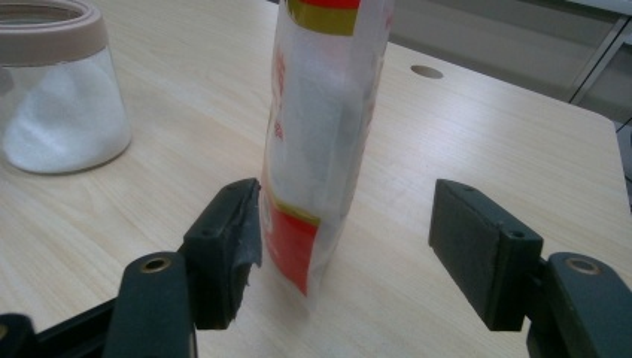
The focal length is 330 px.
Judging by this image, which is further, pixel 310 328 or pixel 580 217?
pixel 580 217

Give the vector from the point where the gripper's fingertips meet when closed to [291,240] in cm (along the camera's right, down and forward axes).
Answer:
(-1.9, 2.0, 2.7)

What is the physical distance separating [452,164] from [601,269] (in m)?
0.244

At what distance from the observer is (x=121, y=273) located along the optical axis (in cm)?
17.1

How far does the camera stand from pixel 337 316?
169 mm

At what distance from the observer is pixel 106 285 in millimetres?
165

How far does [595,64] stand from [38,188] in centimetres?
143.8

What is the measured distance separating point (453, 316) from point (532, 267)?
126 mm

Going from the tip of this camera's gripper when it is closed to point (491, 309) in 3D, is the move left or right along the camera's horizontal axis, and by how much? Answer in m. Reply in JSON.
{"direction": "right", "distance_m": 0.032}

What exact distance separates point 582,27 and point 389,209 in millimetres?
1226

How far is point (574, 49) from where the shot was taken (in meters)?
1.062

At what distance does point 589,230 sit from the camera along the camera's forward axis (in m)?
0.252

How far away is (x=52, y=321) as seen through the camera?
14.9 cm

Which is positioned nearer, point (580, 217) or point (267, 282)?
point (267, 282)

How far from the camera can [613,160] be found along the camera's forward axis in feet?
1.135

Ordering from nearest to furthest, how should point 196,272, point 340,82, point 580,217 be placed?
point 196,272
point 340,82
point 580,217

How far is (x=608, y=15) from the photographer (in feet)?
3.223

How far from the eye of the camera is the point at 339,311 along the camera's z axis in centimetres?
17.2

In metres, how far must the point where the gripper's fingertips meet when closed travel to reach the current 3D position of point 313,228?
0.023

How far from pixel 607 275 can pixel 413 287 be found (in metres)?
0.136

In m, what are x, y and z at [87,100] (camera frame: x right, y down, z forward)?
(-0.142, -0.049, 0.201)

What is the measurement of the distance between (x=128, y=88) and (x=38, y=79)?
5.87 inches

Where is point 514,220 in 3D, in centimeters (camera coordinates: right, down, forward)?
(4.7, 1.0, 7.5)

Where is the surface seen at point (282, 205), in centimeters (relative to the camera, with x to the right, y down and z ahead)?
(-1.3, 1.0, 12.9)

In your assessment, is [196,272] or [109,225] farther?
[109,225]

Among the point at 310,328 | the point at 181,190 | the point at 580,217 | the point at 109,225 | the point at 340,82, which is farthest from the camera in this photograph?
the point at 580,217

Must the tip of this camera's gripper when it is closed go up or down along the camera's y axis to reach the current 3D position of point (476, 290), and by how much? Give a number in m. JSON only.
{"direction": "down", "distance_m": 0.021}
